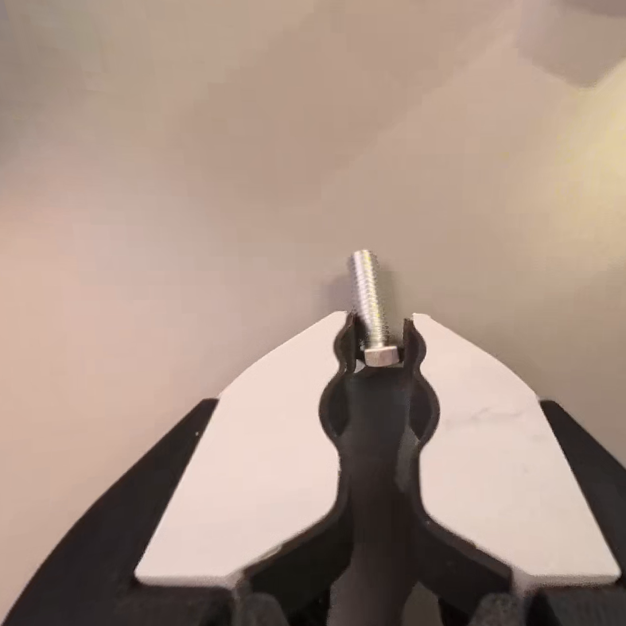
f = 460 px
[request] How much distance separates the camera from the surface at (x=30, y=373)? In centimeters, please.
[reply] 15.6
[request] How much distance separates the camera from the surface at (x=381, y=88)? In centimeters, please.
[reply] 16.6
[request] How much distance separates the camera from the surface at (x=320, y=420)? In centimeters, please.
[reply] 8.8
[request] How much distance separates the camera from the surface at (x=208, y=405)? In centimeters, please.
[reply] 9.5
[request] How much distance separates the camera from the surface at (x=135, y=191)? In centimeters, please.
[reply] 16.6
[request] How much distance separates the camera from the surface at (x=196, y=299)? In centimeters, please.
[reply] 15.6
